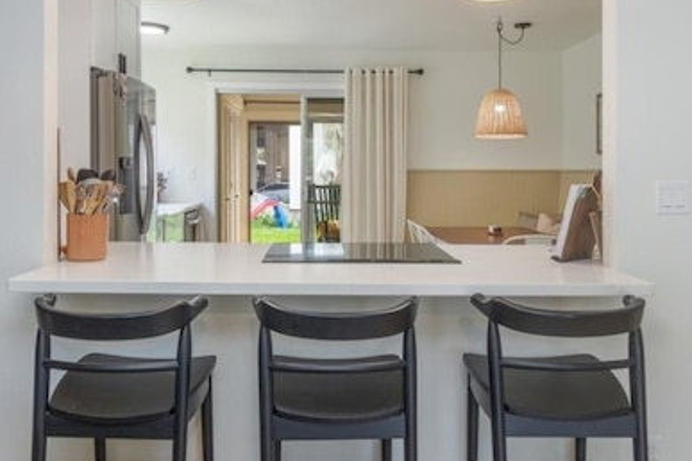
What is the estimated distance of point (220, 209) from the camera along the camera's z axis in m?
6.30

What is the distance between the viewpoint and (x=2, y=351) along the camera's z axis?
2.26m

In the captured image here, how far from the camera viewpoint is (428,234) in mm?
4297

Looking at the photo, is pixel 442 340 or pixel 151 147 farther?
pixel 151 147

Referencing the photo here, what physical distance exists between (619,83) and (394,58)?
13.3 ft

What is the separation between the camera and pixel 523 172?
6.37m

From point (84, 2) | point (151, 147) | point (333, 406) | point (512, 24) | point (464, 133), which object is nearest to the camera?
point (333, 406)

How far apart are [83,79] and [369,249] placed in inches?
65.4

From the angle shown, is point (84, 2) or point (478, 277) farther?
point (84, 2)

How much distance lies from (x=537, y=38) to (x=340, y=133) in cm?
184

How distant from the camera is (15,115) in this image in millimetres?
2237

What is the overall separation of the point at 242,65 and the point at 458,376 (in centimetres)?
448

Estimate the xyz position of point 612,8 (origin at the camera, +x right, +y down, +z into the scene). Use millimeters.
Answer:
(897, -750, 2318)

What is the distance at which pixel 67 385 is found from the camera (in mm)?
1899

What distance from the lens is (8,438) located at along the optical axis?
2.26 metres

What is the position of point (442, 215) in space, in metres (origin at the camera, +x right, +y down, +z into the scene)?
(0.89, -0.14, 6.31)

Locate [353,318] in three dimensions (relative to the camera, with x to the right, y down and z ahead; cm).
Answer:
(2, 22, 168)

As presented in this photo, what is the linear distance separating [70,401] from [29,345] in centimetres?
56

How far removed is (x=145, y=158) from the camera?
3.73 metres

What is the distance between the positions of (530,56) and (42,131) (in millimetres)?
4985

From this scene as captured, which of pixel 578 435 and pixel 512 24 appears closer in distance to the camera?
pixel 578 435

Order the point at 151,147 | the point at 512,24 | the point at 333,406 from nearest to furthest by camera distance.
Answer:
the point at 333,406 → the point at 151,147 → the point at 512,24

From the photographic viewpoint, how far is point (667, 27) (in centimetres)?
230
